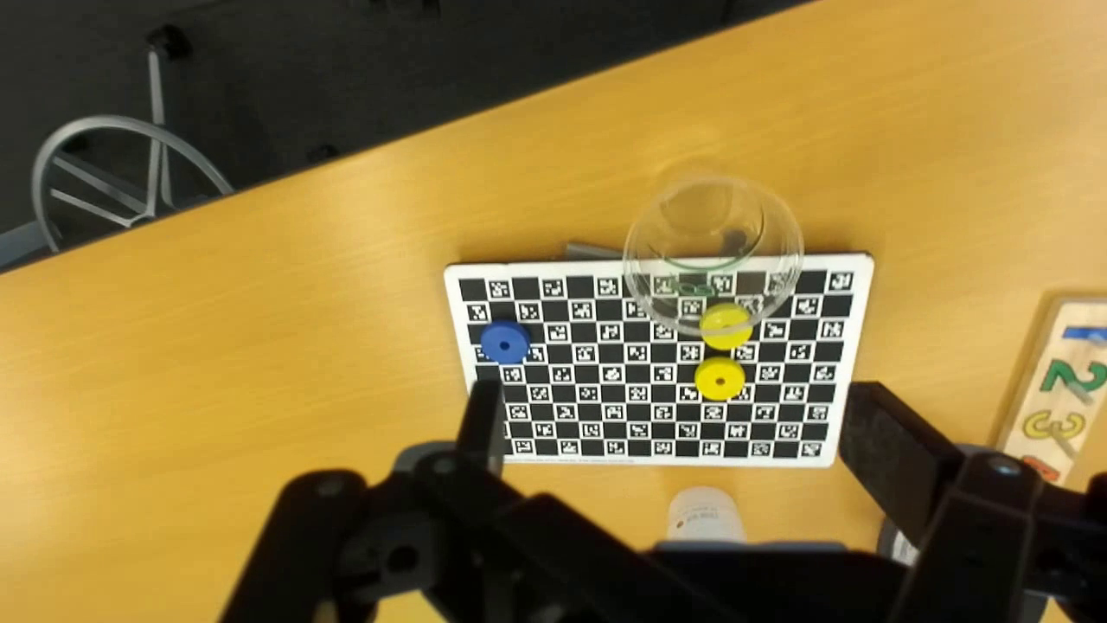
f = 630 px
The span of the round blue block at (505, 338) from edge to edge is 3.8cm.
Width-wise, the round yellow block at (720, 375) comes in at 3.7cm.
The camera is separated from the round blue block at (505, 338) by 48.5cm.
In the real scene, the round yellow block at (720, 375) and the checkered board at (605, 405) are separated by 9.7cm, point to point.
